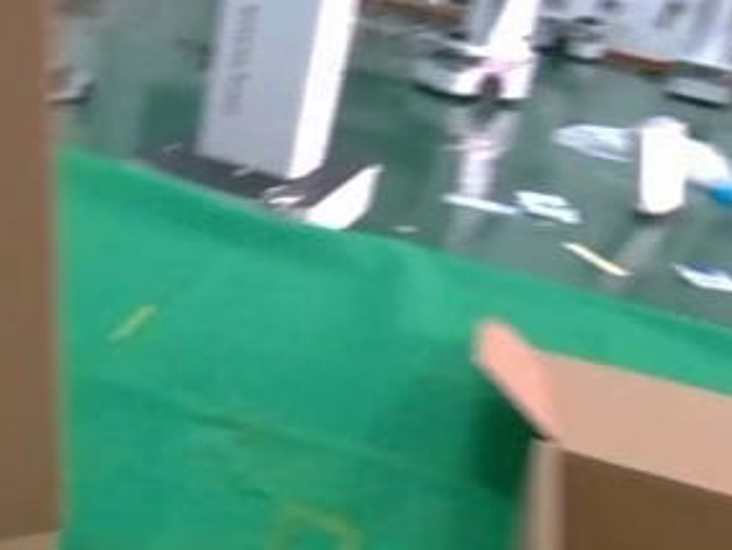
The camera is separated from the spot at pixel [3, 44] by 27 cm.
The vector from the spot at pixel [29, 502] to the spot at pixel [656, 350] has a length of 46 cm.
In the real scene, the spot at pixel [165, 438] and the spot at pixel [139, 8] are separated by 454 cm, point to point.
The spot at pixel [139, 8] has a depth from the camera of 469 cm.
